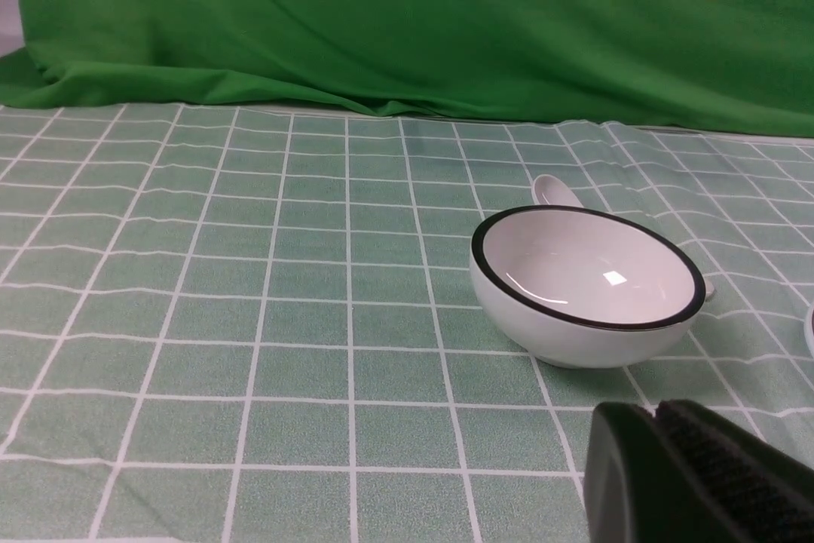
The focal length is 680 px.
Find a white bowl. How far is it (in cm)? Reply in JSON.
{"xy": [589, 289], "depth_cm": 36.7}
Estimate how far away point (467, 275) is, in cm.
41.4
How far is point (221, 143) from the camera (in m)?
0.538
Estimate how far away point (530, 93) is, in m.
0.622
